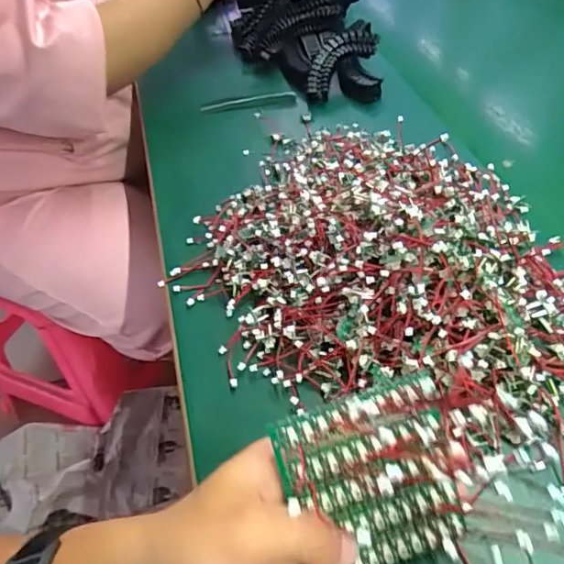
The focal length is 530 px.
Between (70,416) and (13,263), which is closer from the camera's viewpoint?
(13,263)

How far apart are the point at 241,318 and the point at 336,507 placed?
0.156m

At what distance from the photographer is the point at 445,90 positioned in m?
1.221

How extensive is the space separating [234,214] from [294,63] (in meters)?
0.253

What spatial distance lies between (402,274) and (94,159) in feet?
1.637

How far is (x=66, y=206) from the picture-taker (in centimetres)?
67.5

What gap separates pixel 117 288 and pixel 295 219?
36.1 cm

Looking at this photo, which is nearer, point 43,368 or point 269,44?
point 269,44

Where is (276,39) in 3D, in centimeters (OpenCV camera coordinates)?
(-0.7, -29.4, 61.9)

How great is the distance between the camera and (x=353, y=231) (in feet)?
1.190

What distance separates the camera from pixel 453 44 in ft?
4.132

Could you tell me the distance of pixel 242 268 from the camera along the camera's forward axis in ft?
1.332

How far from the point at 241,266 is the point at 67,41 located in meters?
0.296

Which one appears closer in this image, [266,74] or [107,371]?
[266,74]

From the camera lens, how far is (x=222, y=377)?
0.412 meters

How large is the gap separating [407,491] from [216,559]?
9.6 centimetres

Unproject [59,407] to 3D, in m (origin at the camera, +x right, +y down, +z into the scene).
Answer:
(-0.434, 0.243, 1.029)

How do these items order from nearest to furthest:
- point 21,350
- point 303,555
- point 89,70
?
point 303,555 → point 89,70 → point 21,350

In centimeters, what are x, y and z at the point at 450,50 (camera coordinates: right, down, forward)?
(40.5, -55.5, 123.9)

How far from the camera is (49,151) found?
646mm

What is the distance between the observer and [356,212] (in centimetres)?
37.0

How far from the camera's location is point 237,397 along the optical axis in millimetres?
419

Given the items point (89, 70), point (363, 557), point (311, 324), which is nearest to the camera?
point (363, 557)
